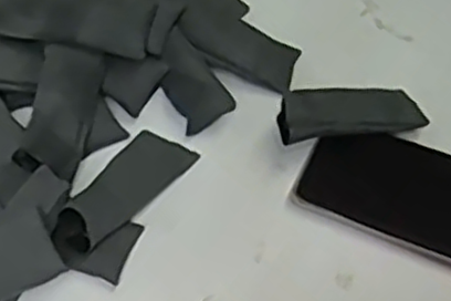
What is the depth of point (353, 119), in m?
0.506
